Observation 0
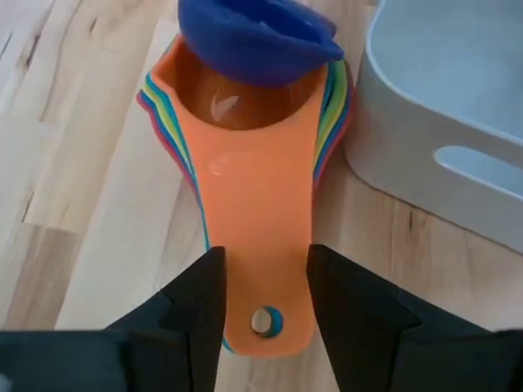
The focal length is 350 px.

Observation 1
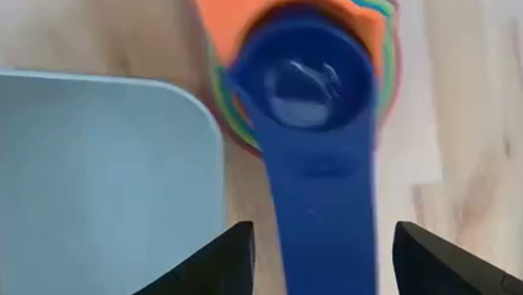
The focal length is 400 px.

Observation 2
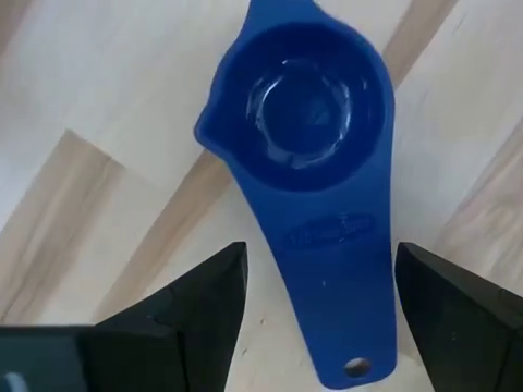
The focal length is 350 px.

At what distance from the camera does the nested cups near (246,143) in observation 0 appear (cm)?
11.9

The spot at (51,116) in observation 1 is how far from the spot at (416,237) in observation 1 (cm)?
20.2

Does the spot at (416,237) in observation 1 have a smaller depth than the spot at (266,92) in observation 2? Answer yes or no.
yes

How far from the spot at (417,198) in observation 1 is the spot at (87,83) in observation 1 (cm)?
20.2

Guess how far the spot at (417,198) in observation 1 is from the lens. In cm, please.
24.8

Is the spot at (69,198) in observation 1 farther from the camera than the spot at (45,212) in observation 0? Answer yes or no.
yes

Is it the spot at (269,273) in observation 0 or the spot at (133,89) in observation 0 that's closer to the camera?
spot at (269,273) in observation 0

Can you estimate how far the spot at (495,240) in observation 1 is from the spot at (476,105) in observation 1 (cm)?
9.5

